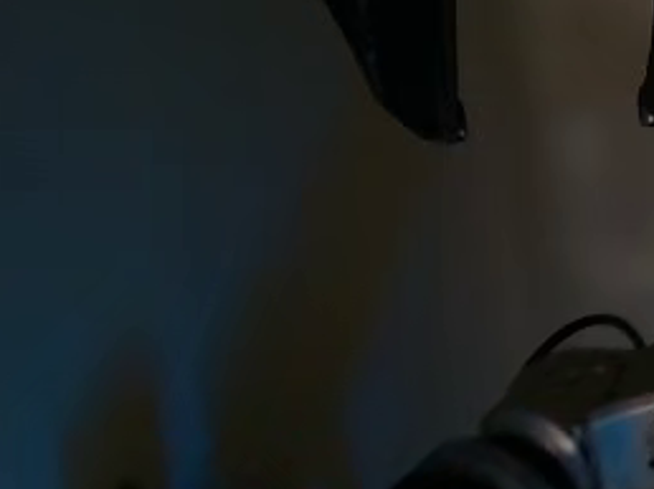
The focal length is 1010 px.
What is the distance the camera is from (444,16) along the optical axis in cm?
8.3

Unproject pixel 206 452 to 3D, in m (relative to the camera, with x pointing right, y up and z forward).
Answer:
(-0.038, -0.068, 0.337)

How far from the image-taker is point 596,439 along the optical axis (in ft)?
1.067

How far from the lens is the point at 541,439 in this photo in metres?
0.323

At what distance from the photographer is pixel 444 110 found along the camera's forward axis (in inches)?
3.57

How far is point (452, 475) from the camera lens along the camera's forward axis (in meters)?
0.304

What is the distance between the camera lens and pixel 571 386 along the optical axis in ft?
1.116

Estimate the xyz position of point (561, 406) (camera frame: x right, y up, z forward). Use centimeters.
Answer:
(7.9, -5.5, 33.2)

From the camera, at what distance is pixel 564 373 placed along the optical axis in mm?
347

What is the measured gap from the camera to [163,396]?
12.83 inches

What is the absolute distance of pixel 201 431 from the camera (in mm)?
338
